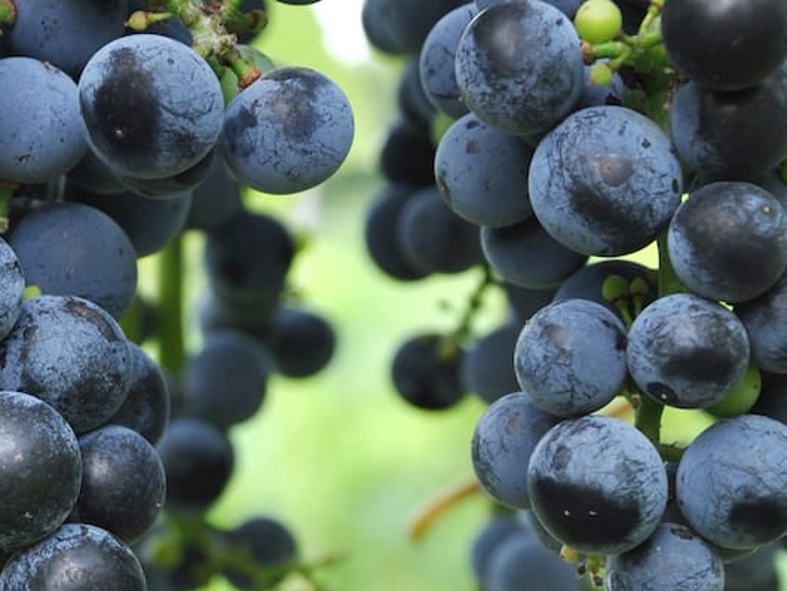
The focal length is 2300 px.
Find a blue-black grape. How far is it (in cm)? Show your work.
Location: (605, 181)
Edge pixels: (533, 158), (679, 202)
Apparent size = sqrt((679 - 533)^2 + (202 - 158)^2) = 152 px
Actual size ≈ 1.6 cm
Distance = focal length * actual size / apparent size = 2300 * 1.6 / 152 = 24.2 cm
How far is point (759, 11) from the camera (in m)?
0.221
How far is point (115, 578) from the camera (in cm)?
23.5
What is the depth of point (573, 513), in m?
0.234
